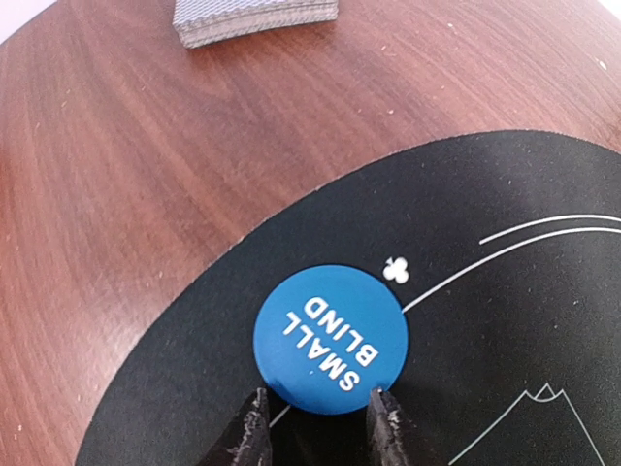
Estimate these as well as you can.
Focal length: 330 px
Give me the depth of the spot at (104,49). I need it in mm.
Approximately 152 millimetres.

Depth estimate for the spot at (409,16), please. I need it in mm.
It's roughly 162 millimetres from the lens.

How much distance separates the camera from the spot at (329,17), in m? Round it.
Estimated at 0.15 metres.

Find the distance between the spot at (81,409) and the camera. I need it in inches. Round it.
Roughly 4 inches from the viewpoint.

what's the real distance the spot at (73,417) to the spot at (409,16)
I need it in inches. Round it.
Best guess: 10 inches.

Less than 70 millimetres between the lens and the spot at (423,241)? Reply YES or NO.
NO

